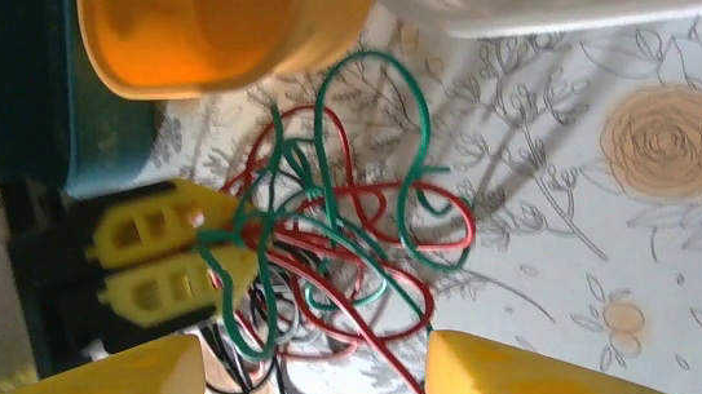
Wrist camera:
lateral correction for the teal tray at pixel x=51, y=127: Left
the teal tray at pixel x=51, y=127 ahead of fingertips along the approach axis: 33 centimeters
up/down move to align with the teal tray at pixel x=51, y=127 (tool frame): 8 centimeters down
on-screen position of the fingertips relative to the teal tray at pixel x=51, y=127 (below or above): Below
